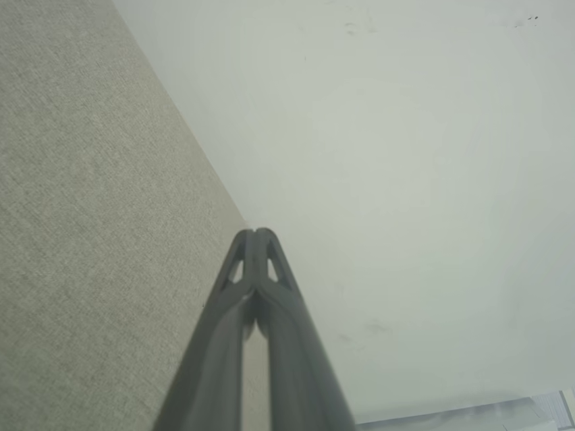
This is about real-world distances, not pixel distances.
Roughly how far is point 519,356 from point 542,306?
17.5cm

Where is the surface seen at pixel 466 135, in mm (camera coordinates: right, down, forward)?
(325, -146, 617)

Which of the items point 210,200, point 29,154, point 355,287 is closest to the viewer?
point 29,154

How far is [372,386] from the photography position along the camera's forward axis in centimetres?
105.3

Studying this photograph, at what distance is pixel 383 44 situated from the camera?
53.1 cm

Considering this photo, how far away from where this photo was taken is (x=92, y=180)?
21.3 centimetres

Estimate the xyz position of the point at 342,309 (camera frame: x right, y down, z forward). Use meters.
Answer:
(0.141, 0.239, 0.858)

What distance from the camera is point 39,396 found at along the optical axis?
0.473 ft

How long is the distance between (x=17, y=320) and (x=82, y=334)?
36 mm

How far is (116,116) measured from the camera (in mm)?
262

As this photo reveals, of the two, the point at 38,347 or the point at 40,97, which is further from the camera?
the point at 40,97

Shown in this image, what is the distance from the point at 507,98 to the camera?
1.907ft

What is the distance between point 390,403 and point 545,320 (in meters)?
0.531

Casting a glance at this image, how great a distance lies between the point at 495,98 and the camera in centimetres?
58.1

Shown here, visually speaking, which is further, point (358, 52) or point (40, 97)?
point (358, 52)

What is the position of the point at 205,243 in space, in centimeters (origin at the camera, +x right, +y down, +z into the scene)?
(-8.2, 2.7, 33.0)

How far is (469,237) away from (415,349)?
390mm

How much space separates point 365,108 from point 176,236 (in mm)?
432

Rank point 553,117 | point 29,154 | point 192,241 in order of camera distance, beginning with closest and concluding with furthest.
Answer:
point 29,154 < point 192,241 < point 553,117

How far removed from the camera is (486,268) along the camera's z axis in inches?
30.94

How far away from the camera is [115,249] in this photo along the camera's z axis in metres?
0.213

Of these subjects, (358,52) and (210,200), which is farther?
(358,52)

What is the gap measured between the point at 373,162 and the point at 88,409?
1.913 feet
